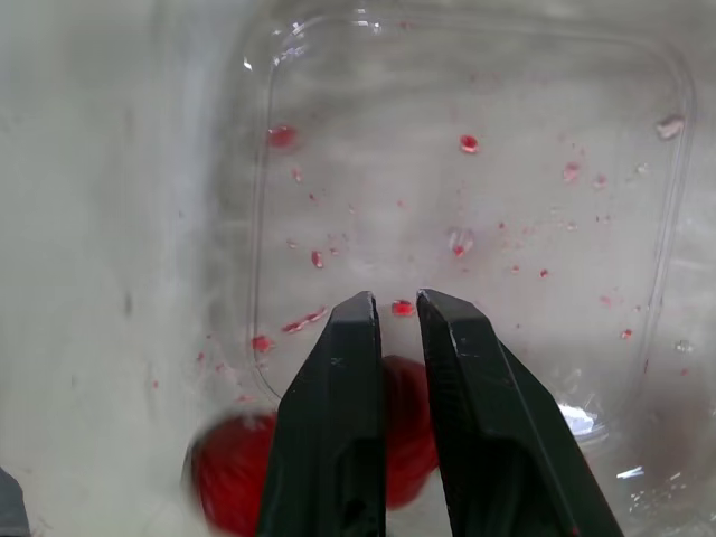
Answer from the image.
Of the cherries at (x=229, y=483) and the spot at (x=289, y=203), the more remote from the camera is the spot at (x=289, y=203).
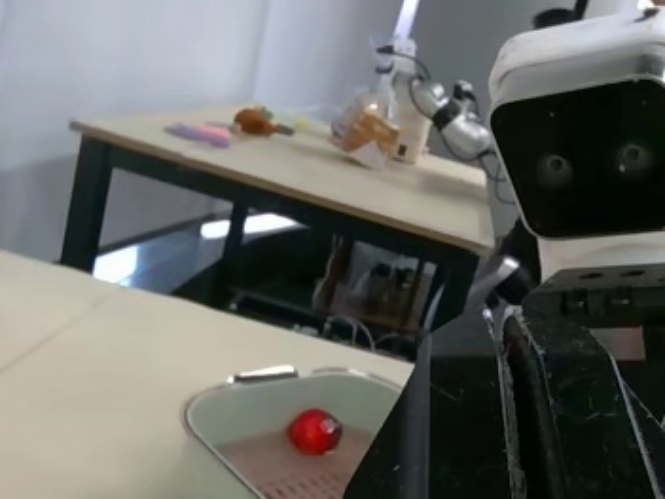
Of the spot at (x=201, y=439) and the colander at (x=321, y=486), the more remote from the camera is the colander at (x=321, y=486).
